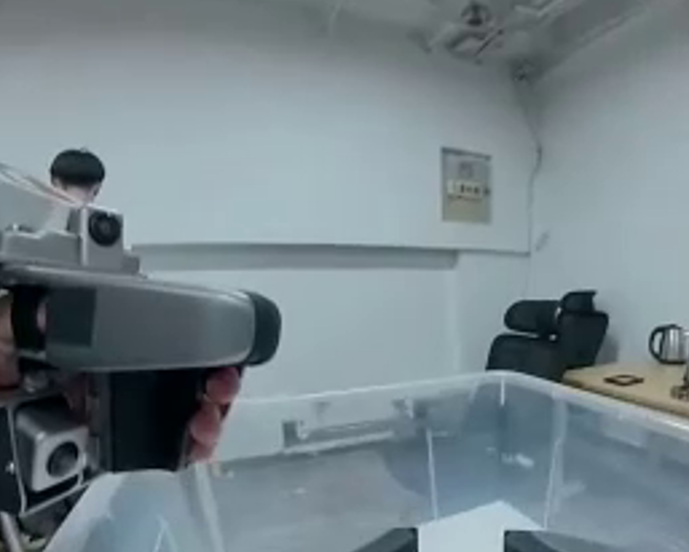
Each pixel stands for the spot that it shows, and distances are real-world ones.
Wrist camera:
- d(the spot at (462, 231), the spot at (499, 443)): 2.55 m.
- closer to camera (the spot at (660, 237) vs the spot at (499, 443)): The spot at (499, 443).
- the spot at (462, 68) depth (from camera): 2.90 m.
